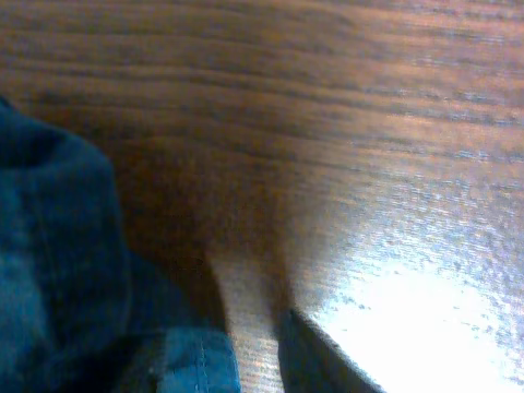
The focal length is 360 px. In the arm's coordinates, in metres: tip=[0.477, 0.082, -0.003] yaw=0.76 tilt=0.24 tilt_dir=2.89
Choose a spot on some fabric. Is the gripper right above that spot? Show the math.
Fabric: at (24, 307)
Where the gripper would land: (224, 311)
Offset right in the image ≈ -0.055 m
Offset up in the image ≈ 0.002 m
Image right, in the arm's axes = (cos(yaw), sin(yaw)) = (cos(0.76), sin(0.76)) = (0.725, 0.689)
Image up, in the arm's axes = (-sin(yaw), cos(yaw)) = (-0.689, 0.725)
Move = offset right × image right + offset up × image up = -0.055 × (0.725, 0.689) + 0.002 × (-0.689, 0.725) = (-0.041, -0.036) m
New position = tip + move = (0.477, 0.082) + (-0.041, -0.036) = (0.436, 0.046) m
Distance to move = √((-0.041)² + (-0.036)²) = 0.055 m
Lined up (within 0.02 m)? 0.055 ≥ 0.02, so no
